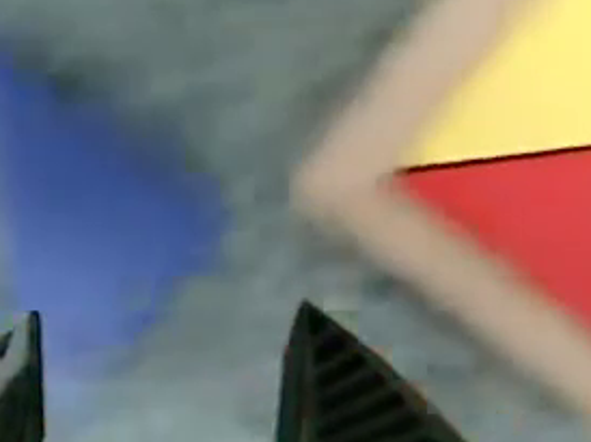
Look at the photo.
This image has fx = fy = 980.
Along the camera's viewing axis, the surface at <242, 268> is 6.1 inches out.
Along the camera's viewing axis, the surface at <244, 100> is 5.9 inches out.
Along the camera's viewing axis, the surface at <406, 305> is 6.2 inches out.
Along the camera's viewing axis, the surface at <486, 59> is 5.4 inches out.
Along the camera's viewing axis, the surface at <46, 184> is 5.8 inches out.
